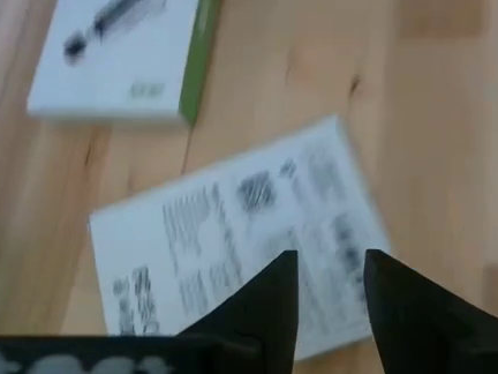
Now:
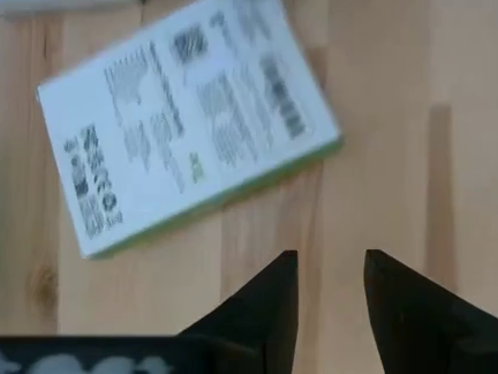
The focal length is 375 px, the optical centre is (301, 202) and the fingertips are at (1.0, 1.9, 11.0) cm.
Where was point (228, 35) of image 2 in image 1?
[299, 188]
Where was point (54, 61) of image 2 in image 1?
[95, 173]
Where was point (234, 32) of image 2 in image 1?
[305, 186]
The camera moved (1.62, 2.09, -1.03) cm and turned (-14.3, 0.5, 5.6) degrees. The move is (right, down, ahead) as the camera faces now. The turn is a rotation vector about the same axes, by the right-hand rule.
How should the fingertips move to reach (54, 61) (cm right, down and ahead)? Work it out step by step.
In image 1: (95, 173)
Lens distortion: small
Without the rotation = (95, 173) rotated by (14.3, -0.5, -5.6) degrees = (75, 97)
Parallax in y = 97 - 61 = 36 px
Pixels from centre = 97 - 202 = -105 px
Depth = (focal length * move down - pixels from centre * move ahead) / parallax = (375 * 2.09 - (-105) * (-1.03)) / 36 = (783.75 - 108.15) / 36 = 675.6 / 36 = 18.8 cm
Right of the camera: about -12.6 cm
Down from the camera: about -7.2 cm
From the fingertips = (right, down, depth) - fingertips = (-12.6, -7.2, 18.8) - (1.0, 1.9, 11.0) = (-13.6, -9.1, 7.8) cm
Between the fingers? no
